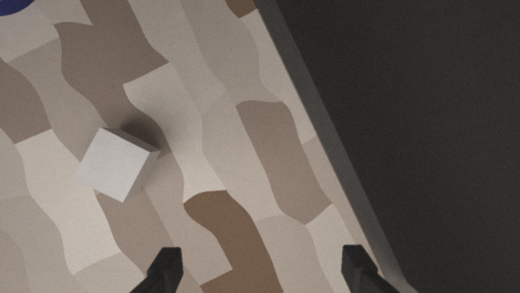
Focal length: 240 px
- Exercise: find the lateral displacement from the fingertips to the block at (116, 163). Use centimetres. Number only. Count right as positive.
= -12.4
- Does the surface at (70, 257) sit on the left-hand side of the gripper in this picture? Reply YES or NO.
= YES
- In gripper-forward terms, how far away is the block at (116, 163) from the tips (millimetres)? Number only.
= 83
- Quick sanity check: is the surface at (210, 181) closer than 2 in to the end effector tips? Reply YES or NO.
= NO
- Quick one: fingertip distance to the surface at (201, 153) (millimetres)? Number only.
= 140
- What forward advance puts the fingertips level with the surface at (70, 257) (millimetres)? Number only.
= 93
